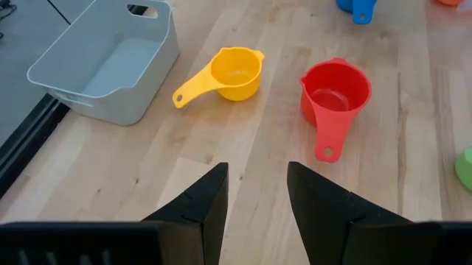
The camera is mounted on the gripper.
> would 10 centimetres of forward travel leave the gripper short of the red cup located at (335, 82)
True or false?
True.
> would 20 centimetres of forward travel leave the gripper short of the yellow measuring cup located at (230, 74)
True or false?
True.
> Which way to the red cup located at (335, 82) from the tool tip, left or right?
right
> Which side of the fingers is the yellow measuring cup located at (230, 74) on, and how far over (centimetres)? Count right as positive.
-2.3
